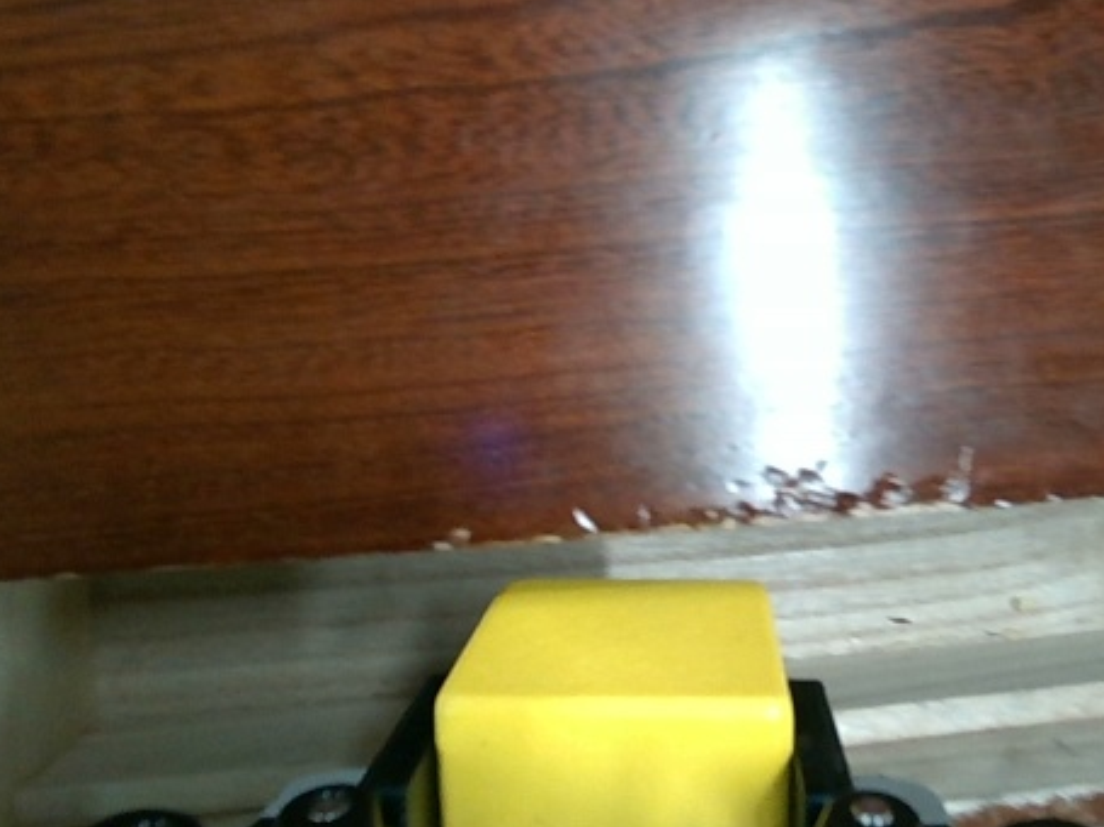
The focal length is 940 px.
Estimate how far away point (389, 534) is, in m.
0.155
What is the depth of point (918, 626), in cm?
26.5
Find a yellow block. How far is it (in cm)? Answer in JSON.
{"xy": [615, 711], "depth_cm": 13.0}
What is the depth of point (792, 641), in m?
0.259
